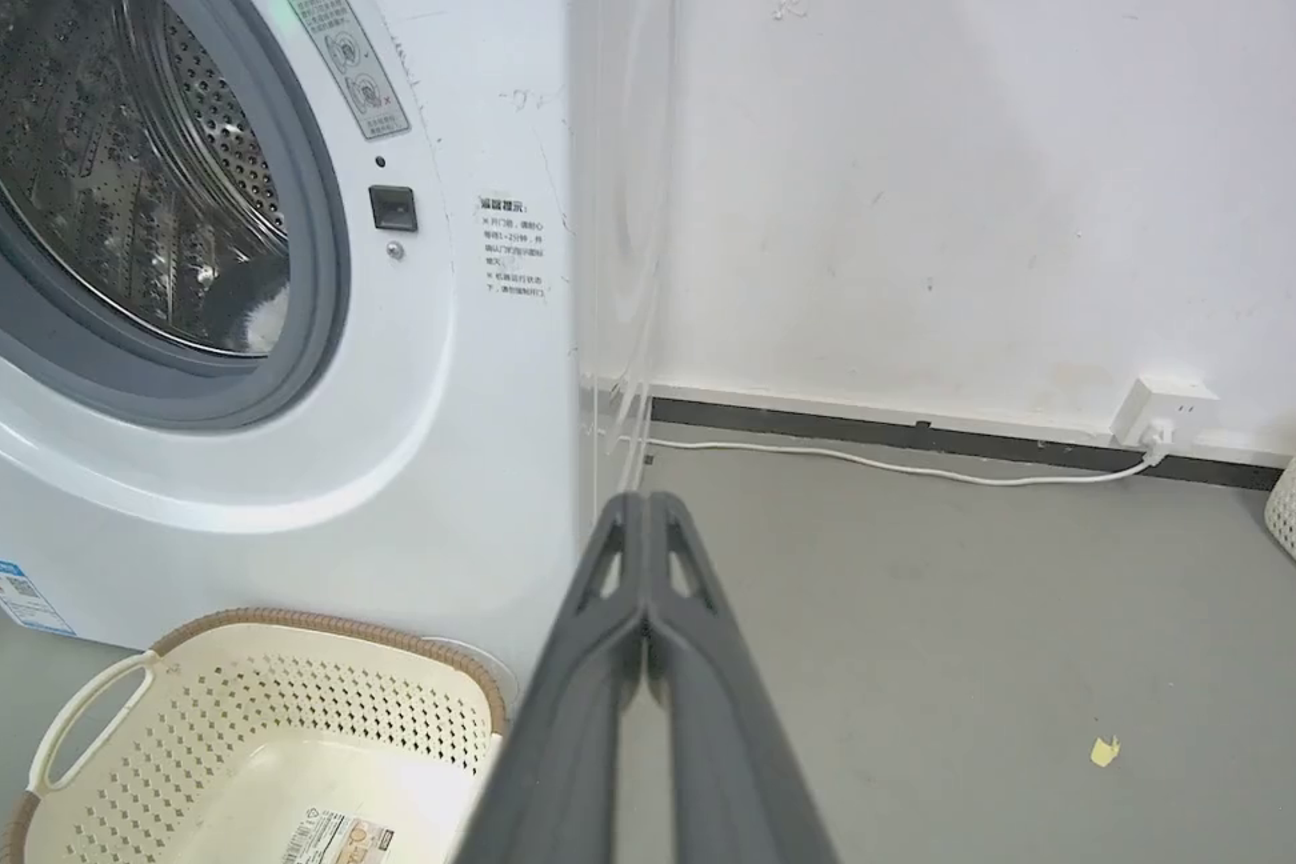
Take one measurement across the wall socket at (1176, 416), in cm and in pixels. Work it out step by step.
Actual span ≈ 11.7 cm
Endpoints: (1121, 407), (1212, 422)
Apparent span = √((1212 - 1121)² + (422 - 407)²) = 92 px
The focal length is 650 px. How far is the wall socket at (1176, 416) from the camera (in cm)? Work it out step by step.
Depth = focal length × actual span / apparent span = 650 × 11.7 / 92 = 82.7 cm
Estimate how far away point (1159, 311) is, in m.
0.798
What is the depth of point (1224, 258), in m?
0.750
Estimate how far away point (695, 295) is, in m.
0.868
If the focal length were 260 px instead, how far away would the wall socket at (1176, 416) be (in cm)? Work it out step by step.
Depth = focal length × actual span / apparent span = 260 × 11.7 / 92 = 33.1 cm
